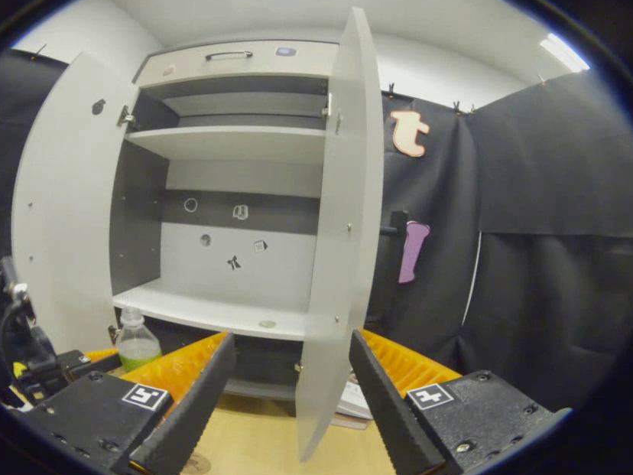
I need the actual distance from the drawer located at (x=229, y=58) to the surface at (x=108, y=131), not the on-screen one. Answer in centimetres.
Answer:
33.2 cm
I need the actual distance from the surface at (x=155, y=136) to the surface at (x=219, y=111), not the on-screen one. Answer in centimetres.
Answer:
27.6 cm
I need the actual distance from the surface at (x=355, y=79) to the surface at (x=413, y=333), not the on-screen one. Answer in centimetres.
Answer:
116.1 cm
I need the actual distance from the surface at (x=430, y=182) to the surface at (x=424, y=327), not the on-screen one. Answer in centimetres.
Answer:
75.5 cm
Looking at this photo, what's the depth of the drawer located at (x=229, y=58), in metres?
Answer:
0.395 m
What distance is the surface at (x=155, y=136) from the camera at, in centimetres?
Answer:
42.4 cm
